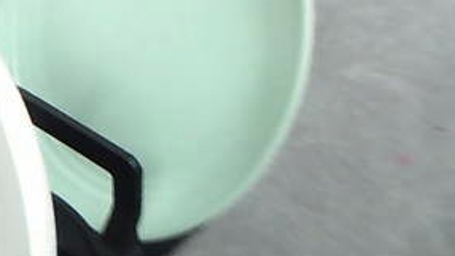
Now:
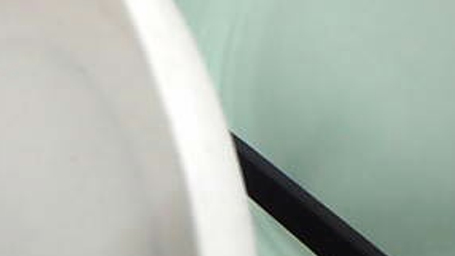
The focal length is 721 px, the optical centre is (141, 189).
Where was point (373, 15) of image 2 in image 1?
[109, 3]
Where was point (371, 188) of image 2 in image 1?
[126, 117]
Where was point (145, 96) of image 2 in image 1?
out of view
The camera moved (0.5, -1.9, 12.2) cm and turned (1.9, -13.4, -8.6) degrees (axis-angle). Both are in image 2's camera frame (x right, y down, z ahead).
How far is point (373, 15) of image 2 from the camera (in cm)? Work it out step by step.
In image 1: (109, 3)
Lens distortion: small
Corrected for the turn = (109, 3) rotated by (-1.9, 13.4, 8.6) degrees = (305, 35)
Disparity in x = 305 - 373 = -68 px
Pixels from centre = 305 - 141 = 164 px
Depth = (focal length * move right - pixels from centre * move ahead) / disparity = (721 * 0.5 - 164 * 12.2) / (-68) = (360.5 - 2000.8) / (-68) = -1640.3 / (-68) = 24.1 cm
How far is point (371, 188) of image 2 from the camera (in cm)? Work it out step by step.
In image 1: (126, 117)
Lens distortion: small
Corrected for the turn = (126, 117) rotated by (-1.9, 13.4, 8.6) degrees = (306, 151)
Disparity in x = 306 - 371 = -65 px
Pixels from centre = 306 - 141 = 165 px
Depth = (focal length * move right - pixels from centre * move ahead) / disparity = (721 * 0.5 - 165 * 12.2) / (-65) = (360.5 - 2013) / (-65) = -1652.5 / (-65) = 25.4 cm
